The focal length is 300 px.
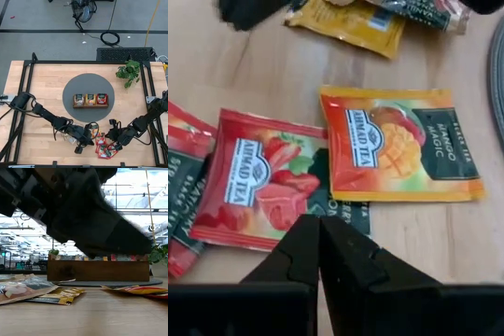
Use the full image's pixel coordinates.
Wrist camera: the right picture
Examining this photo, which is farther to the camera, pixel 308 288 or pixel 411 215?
pixel 411 215

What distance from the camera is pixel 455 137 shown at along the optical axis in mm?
174

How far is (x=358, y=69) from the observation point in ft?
0.609

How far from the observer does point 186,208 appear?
0.122 meters

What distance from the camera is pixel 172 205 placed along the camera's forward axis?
120 millimetres

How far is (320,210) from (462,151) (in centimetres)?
8.5

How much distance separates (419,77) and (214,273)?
6.18 inches

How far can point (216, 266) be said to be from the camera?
4.69 inches

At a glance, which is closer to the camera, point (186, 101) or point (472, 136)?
point (186, 101)

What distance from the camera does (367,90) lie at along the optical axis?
6.95 inches

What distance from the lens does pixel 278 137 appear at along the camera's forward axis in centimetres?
14.7

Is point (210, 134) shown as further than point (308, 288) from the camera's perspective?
Yes

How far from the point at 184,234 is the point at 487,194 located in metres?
0.145

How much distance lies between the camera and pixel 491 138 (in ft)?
0.588

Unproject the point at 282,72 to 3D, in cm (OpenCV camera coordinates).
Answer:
(-3.1, -5.6, 17.3)

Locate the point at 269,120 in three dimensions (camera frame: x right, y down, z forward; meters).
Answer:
(-0.034, -0.024, 0.150)

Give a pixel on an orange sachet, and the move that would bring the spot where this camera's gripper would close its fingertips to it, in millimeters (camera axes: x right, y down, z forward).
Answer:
[398, 145], offset (38, -31, 52)

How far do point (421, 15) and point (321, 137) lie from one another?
11.2 centimetres
